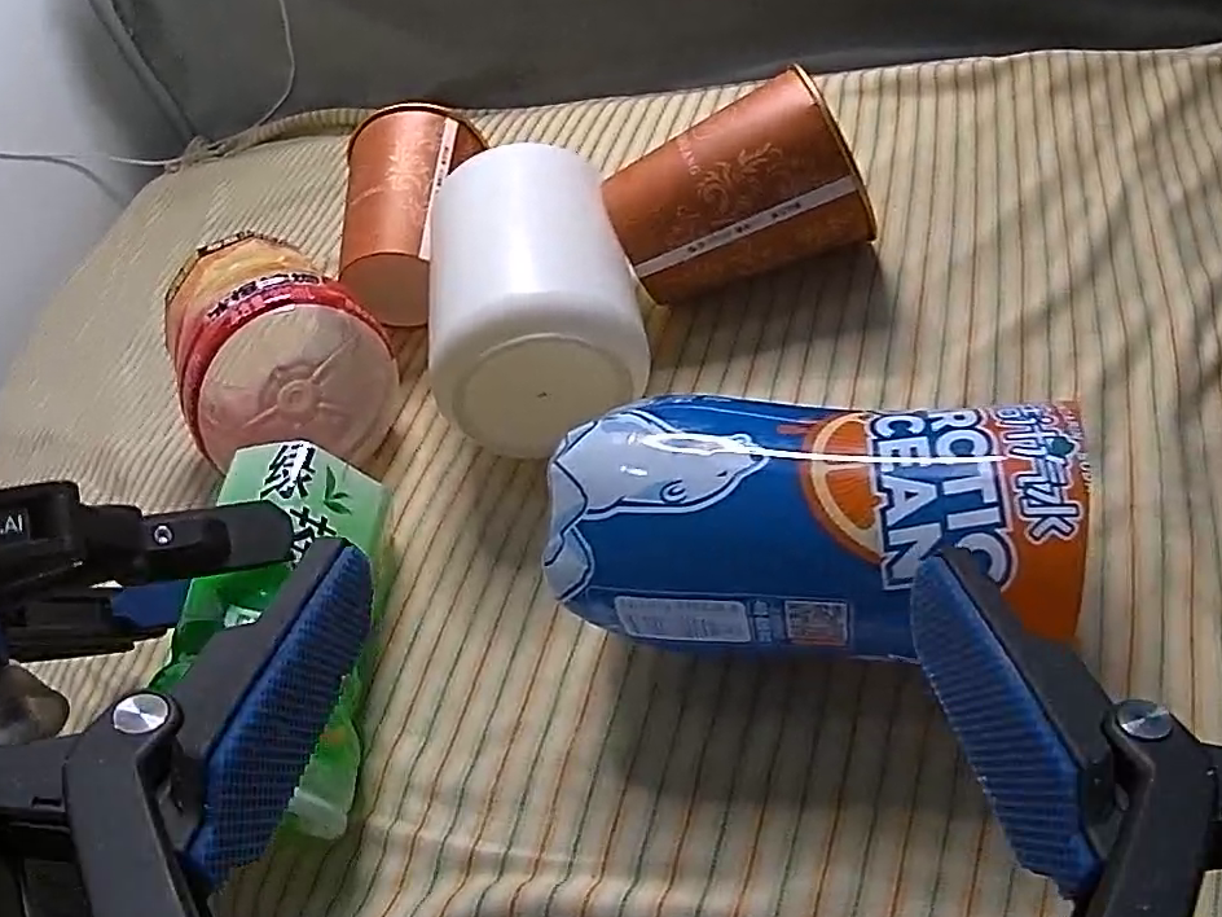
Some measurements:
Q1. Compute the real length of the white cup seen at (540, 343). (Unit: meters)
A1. 0.112 meters

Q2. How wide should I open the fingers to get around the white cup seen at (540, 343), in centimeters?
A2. 6.6 centimeters

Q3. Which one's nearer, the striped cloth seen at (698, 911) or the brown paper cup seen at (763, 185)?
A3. the striped cloth

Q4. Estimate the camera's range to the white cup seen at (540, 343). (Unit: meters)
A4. 0.229 meters

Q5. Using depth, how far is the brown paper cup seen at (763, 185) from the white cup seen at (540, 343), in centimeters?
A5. 9.1 centimeters

